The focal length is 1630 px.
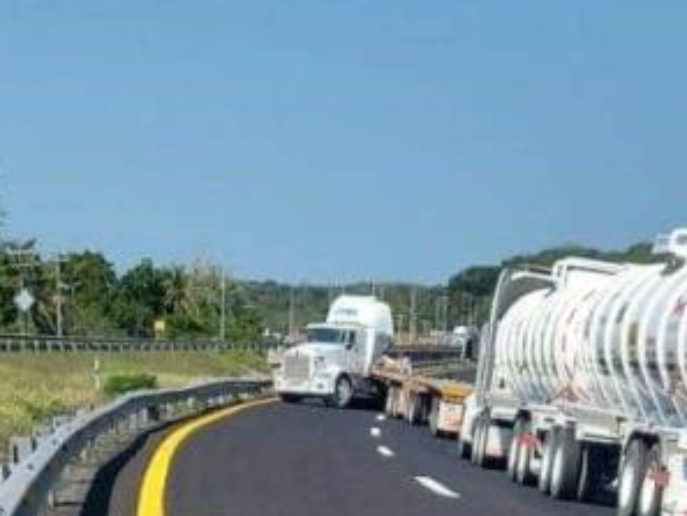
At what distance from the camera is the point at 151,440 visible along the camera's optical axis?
28353 mm

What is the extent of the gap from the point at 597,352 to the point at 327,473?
4019mm

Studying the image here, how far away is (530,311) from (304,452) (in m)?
4.31

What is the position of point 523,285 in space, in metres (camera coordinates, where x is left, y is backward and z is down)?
(-3.10, -28.00, 0.48)

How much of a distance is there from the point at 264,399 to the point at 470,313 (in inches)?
596

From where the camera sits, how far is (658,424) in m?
18.1

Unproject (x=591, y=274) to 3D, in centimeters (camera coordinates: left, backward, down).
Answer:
(-384, -2523, 25)

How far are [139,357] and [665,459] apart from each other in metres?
63.1

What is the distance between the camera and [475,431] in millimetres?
28649

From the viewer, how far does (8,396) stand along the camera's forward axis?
3166 cm

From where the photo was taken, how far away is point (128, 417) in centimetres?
2912

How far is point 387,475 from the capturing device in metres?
22.5

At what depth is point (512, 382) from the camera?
26.7m

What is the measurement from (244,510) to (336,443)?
13.3 metres

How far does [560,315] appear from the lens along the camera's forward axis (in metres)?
24.0

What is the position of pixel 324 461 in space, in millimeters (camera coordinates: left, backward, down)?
(279, -24330, 3041)

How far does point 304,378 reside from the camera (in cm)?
4886

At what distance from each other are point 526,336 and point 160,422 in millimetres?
11767
